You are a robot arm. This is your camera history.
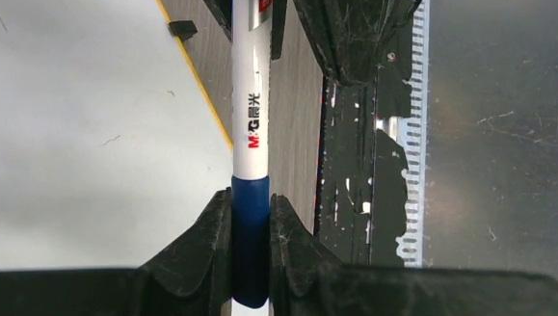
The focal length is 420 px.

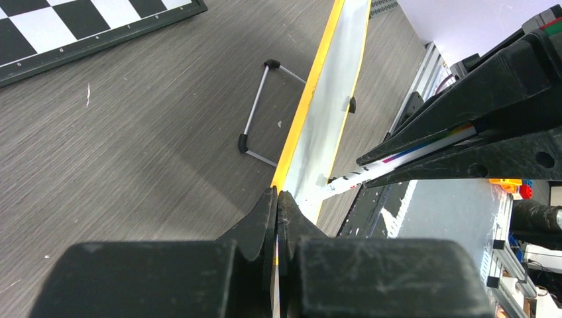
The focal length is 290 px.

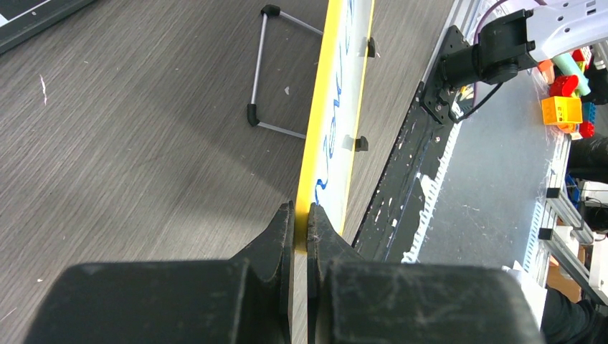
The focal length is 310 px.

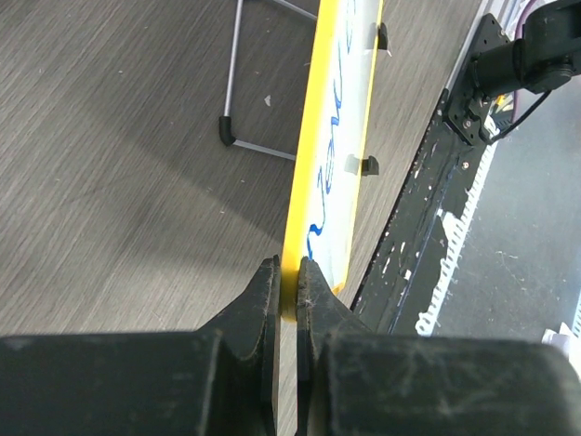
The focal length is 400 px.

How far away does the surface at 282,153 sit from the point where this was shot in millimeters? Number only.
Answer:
384
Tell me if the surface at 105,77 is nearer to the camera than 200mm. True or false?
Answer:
false
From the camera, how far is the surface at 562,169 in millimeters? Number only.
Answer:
684
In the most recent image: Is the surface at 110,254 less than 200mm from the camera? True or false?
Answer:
false
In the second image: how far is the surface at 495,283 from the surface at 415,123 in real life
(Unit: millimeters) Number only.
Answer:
803
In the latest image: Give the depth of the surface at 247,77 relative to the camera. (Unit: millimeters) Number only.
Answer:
370
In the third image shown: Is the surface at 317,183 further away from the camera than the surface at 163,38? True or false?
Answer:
false
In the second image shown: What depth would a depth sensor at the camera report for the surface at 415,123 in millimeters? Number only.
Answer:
170
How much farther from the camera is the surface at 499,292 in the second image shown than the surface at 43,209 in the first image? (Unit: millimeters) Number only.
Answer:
516
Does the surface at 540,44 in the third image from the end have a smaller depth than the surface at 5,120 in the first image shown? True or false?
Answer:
true
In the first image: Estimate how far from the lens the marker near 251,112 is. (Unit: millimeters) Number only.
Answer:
109
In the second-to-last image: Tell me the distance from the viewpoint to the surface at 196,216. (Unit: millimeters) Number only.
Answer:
322
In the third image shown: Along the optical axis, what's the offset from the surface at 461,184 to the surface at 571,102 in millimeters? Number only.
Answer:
198
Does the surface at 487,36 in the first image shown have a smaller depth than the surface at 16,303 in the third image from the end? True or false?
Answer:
false
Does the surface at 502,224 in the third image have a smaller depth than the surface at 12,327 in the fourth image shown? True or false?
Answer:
false
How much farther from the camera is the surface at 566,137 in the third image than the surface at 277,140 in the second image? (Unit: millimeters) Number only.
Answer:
428
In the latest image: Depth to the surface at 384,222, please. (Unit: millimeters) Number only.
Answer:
457
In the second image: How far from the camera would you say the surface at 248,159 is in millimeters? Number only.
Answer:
392
